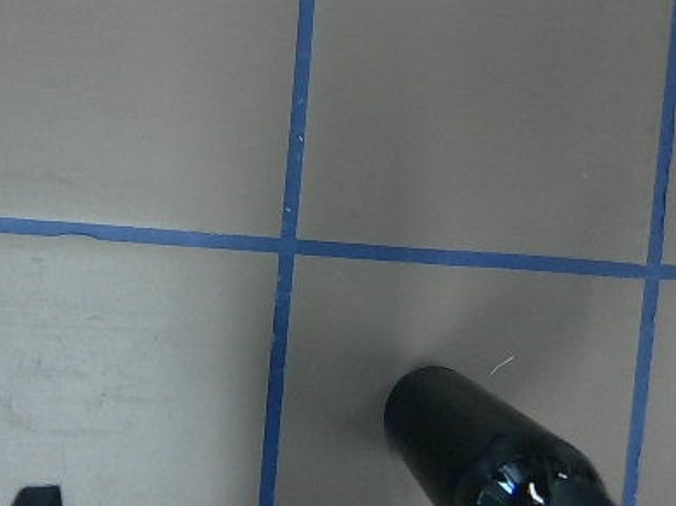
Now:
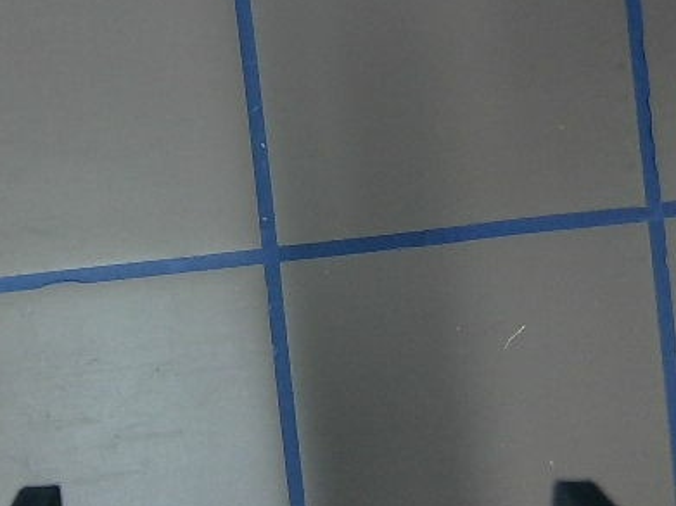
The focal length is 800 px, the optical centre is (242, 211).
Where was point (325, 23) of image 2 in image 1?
[383, 31]
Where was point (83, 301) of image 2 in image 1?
[95, 257]
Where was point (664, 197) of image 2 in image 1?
[664, 259]
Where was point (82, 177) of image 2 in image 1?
[116, 134]
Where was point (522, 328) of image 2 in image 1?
[510, 359]
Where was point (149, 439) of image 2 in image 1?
[135, 402]
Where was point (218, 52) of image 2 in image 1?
[274, 38]
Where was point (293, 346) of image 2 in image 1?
[291, 337]
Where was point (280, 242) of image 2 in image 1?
[299, 235]
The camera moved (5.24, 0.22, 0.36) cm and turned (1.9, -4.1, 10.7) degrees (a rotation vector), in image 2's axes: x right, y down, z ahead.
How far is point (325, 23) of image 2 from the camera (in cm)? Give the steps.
Match in image 1: (383, 31)
Lens distortion: small
With the camera's turn undone = (383, 31) rotated by (-1.9, 4.1, -10.7) degrees = (407, 28)
Disparity in x = 407 − 325 = 82 px
Pixels from centre = 407 − 242 = 165 px
Depth = (focal length × move right − pixels from centre × move ahead) ÷ disparity = (800 × 5.24 − 165 × 0.36) ÷ 82 = (4192 − 59.4) ÷ 82 = 4132.6 ÷ 82 = 50.4 cm
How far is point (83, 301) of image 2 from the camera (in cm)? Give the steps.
Match in image 1: (95, 257)
Lens distortion: small
With the camera's turn undone = (95, 257) rotated by (-1.9, 4.1, -10.7) degrees = (166, 304)
Disparity in x = 166 − 83 = 83 px
Pixels from centre = 166 − 242 = -76 px
Depth = (focal length × move right − pixels from centre × move ahead) ÷ disparity = (800 × 5.24 − (-76) × 0.36) ÷ 83 = (4192 − (-27.36)) ÷ 83 = 4219.36 ÷ 83 = 50.8 cm
